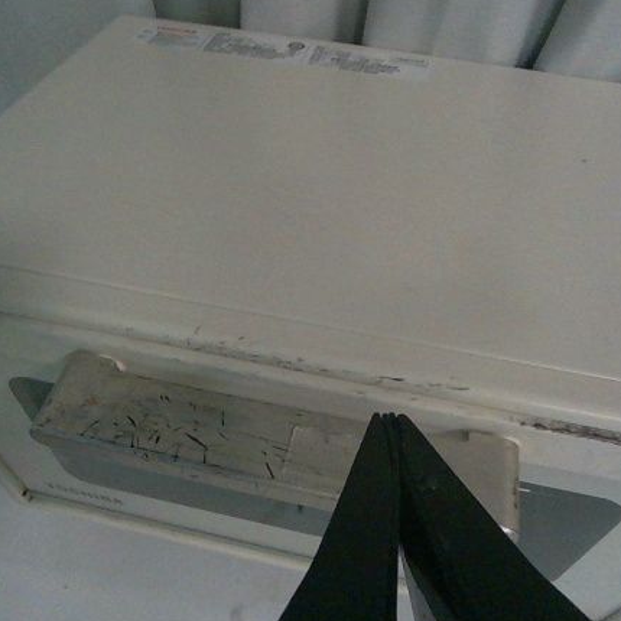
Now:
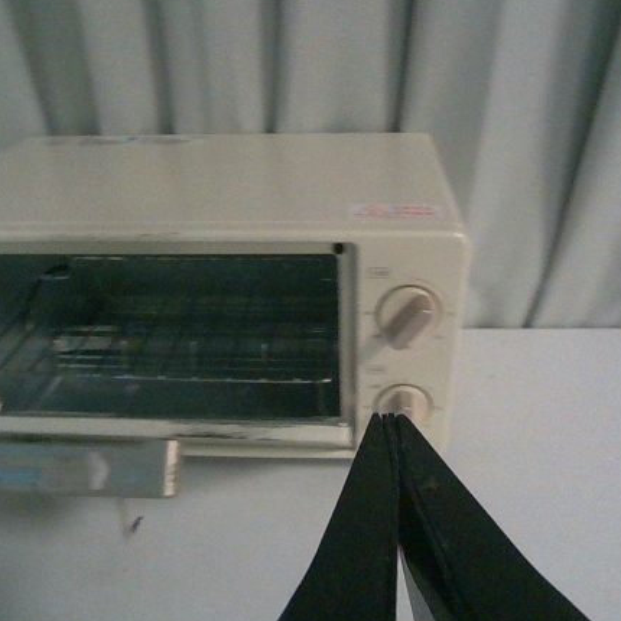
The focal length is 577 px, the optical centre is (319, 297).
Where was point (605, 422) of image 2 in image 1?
out of view
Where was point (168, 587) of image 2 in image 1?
out of view
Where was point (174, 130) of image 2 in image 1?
[365, 41]
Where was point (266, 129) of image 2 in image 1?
[523, 62]
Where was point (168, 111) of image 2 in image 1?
[361, 5]
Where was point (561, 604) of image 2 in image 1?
on the gripper
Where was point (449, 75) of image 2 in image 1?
out of view
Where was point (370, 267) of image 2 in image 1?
out of view
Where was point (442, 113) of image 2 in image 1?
out of view
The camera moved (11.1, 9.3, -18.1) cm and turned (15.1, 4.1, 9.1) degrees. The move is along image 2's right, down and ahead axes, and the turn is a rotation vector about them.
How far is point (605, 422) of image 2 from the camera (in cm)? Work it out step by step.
Same point in image 1: out of view, so can't triangulate
Depth ≈ 47.9 cm
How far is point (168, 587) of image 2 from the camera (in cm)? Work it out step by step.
Same point in image 1: out of view, so can't triangulate
Depth ≈ 35.8 cm
